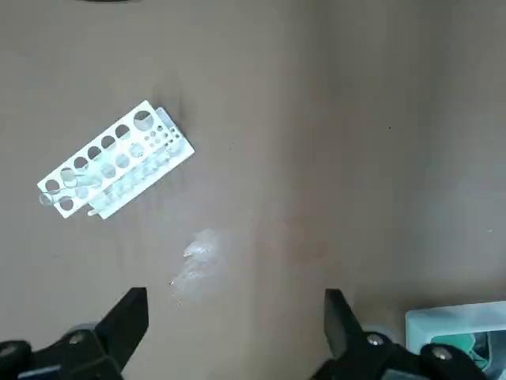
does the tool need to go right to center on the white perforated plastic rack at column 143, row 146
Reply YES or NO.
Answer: NO
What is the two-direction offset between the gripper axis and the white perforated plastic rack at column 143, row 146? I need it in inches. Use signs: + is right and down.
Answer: [-6.6, -3.3]
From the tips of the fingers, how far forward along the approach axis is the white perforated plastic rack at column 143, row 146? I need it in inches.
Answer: 12.8
